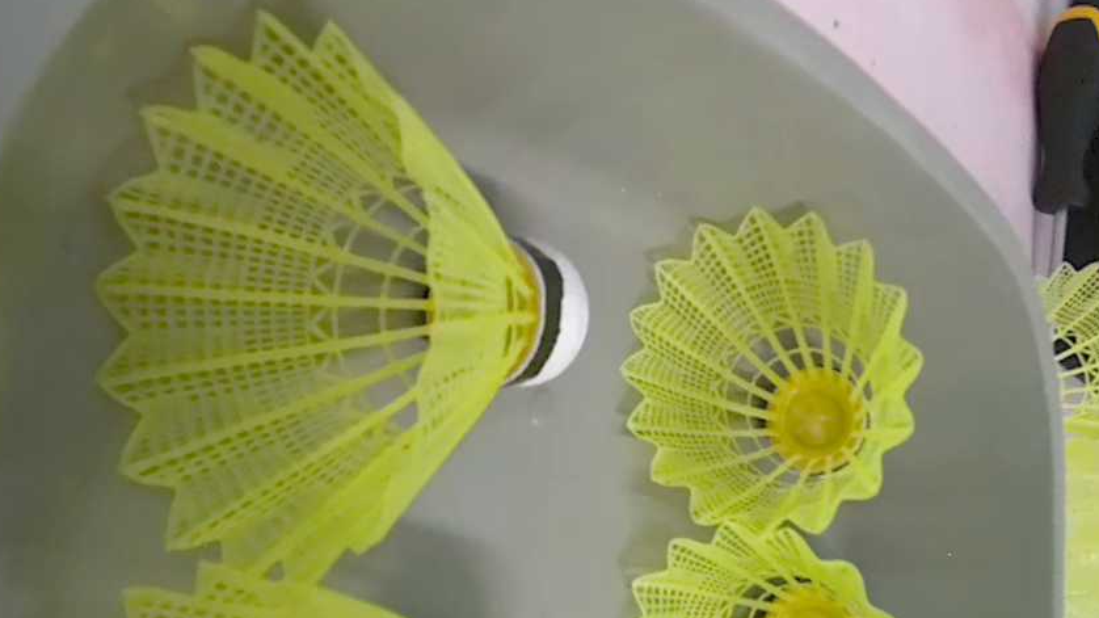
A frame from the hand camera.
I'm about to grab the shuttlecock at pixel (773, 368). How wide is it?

Just about 2.2 inches.

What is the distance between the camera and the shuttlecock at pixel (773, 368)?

Somewhere near 7.8 inches.

